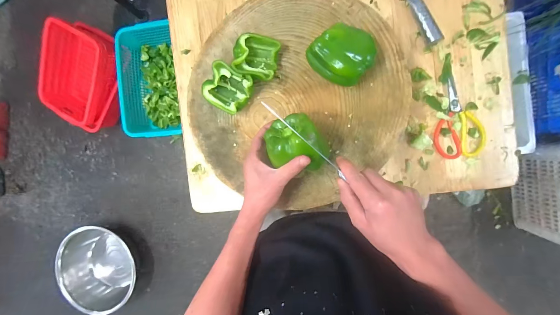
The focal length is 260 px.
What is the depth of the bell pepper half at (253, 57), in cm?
47.1
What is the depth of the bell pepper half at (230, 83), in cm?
48.0
